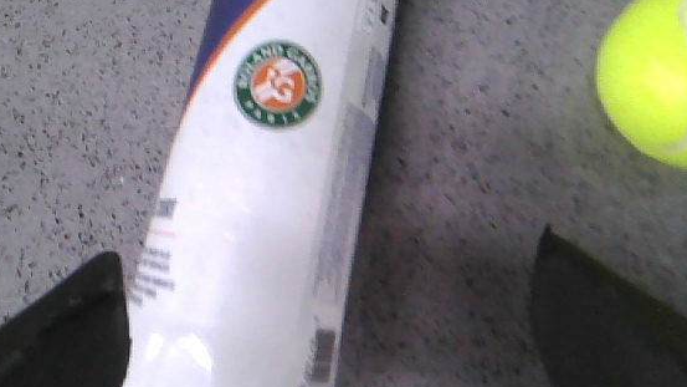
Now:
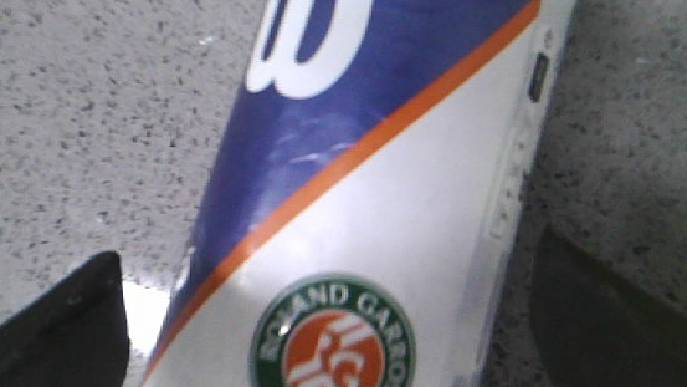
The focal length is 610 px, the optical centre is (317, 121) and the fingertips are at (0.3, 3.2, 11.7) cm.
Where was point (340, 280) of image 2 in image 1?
[277, 43]
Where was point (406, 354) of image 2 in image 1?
[317, 80]
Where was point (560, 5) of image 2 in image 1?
out of view
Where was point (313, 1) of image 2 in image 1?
out of view
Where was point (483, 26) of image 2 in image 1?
out of view
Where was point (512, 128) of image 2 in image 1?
out of view
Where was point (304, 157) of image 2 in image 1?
out of view
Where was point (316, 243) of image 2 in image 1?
[262, 27]
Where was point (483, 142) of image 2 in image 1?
out of view
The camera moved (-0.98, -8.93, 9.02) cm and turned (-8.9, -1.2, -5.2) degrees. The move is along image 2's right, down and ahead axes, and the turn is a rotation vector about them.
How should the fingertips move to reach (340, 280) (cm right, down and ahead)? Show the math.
Match in image 1: (277, 43)
Lens distortion: small
Corrected for the turn = (277, 43) rotated by (8.9, 1.2, 5.2) degrees = (301, -59)
Parallax in y = -59 - 280 = -339 px
Pixels from centre = -59 - 121 = -180 px
Depth = (focal length * move down - pixels from centre * move ahead) / parallax = (610 * (-8.93) - (-180) * 9.02) / (-339) = (-5447.3 - (-1623.6)) / (-339) = -3823.7 / (-339) = 11.3 cm
Right of the camera = (x - centre x) * depth / focal length = (340 - 317) * 11.3 / 610 = 0.4 cm
Down from the camera = (y - centre y) * depth / focal length = (280 - 121) * 11.3 / 610 = 2.9 cm
Offset = (right, down, depth) - fingertips = (0.4, 2.9, 11.3) - (0.3, 3.2, 11.7) = (0.1, -0.3, -0.4) cm
If I closed now, would that point be between the fingertips? yes
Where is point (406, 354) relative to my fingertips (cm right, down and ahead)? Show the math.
Match in image 1: (317, 80)
Lens distortion: small
Corrected for the turn = (317, 80) rotated by (8.9, 1.2, 5.2) degrees = (338, -16)
Parallax in y = -16 - 354 = -370 px
Pixels from centre = -16 - 121 = -137 px
Depth = (focal length * move down - pixels from centre * move ahead) / parallax = (610 * (-8.93) - (-137) * 9.02) / (-370) = (-5447.3 - (-1235.74)) / (-370) = -4211.56 / (-370) = 11.4 cm
Right of the camera = (x - centre x) * depth / focal length = (406 - 317) * 11.4 / 610 = 1.7 cm
Down from the camera = (y - centre y) * depth / focal length = (354 - 121) * 11.4 / 610 = 4.4 cm
Offset = (right, down, depth) - fingertips = (1.7, 4.4, 11.4) - (0.3, 3.2, 11.7) = (1.4, 1.2, -0.3) cm
If I closed now, would that point be between the fingertips? yes
